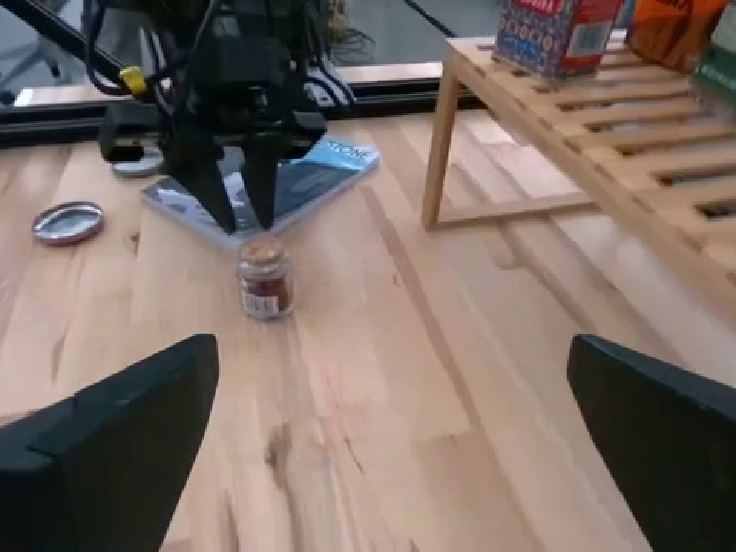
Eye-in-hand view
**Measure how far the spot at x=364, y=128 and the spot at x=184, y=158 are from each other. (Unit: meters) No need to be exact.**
Somewhere around 0.31 m.

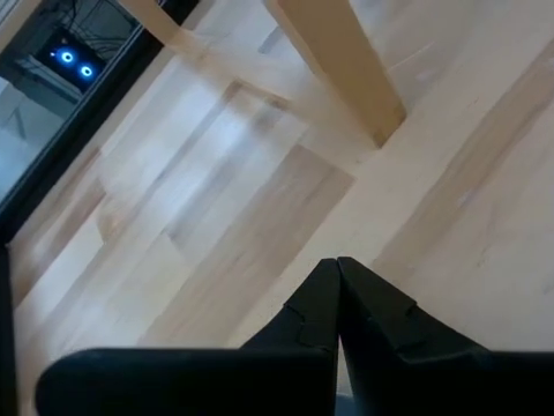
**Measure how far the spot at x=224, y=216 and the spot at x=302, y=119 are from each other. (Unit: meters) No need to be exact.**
Somewhere around 0.06 m.

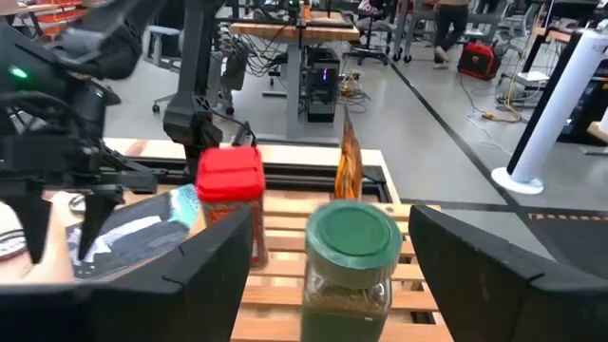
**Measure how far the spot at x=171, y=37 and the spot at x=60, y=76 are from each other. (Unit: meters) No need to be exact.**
Somewhere around 2.32 m.

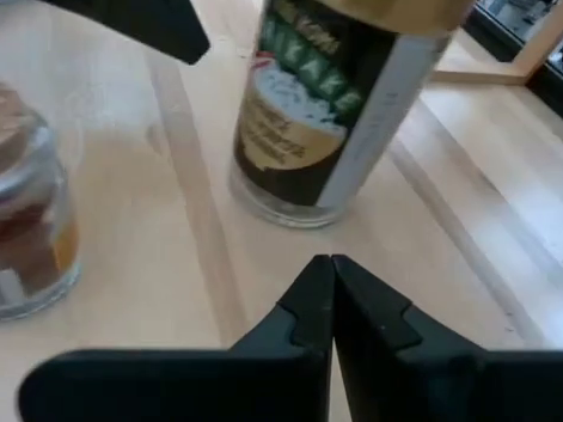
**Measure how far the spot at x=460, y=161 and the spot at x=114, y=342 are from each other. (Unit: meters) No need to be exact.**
Somewhere around 0.21 m.

